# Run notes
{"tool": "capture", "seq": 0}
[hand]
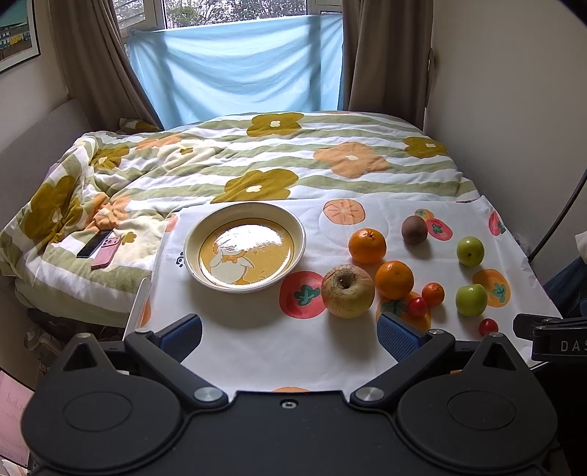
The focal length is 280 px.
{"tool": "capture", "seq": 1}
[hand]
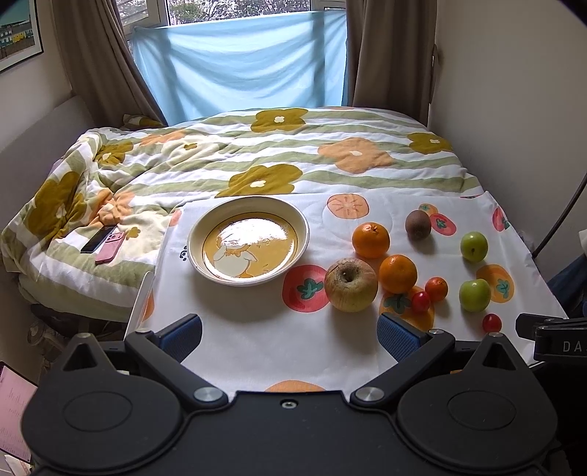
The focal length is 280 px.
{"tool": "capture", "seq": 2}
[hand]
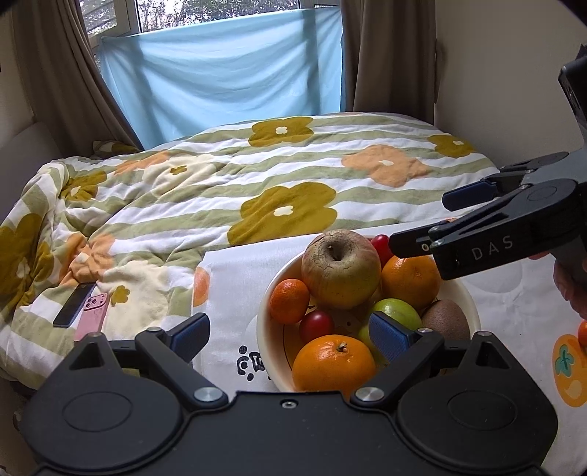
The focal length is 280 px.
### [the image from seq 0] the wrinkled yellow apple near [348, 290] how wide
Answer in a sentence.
A gripper closing on the wrinkled yellow apple near [348, 290] needs an opening of about 7.1cm.

